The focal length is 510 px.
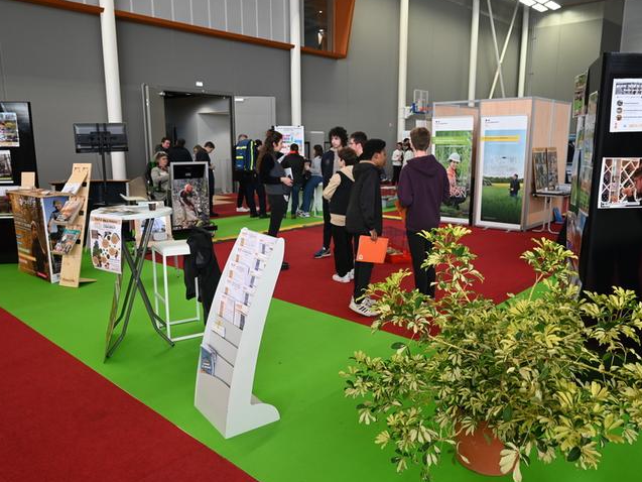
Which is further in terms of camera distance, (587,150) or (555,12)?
(555,12)

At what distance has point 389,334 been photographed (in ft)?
12.9

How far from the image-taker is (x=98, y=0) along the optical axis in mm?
9411

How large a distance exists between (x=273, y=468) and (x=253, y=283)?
859 millimetres

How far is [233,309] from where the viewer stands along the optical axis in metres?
2.60

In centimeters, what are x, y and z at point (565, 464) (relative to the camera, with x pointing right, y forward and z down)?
(115, 237, 105)

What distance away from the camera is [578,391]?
1542 mm

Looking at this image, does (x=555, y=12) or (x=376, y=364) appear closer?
(x=376, y=364)

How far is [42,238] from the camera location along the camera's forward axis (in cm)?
543

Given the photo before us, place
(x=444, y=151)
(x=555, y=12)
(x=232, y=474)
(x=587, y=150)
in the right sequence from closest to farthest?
(x=232, y=474)
(x=587, y=150)
(x=444, y=151)
(x=555, y=12)

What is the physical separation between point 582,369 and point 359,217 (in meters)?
2.52

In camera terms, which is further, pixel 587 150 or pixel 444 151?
pixel 444 151

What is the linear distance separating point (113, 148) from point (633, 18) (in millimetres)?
14251

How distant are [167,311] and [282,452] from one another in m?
1.57

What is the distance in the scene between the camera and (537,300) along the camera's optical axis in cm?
202

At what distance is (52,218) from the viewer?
17.4 feet

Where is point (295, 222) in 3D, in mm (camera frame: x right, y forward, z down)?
(-463, 9326, -345)

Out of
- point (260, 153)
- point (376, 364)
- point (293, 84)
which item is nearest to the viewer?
point (376, 364)

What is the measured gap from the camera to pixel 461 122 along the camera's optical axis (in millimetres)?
8290

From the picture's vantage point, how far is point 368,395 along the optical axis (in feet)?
9.88

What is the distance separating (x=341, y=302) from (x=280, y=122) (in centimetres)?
936

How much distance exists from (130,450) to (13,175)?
4.93 meters

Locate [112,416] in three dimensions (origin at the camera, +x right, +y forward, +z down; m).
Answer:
(-1.15, 2.82, 0.97)
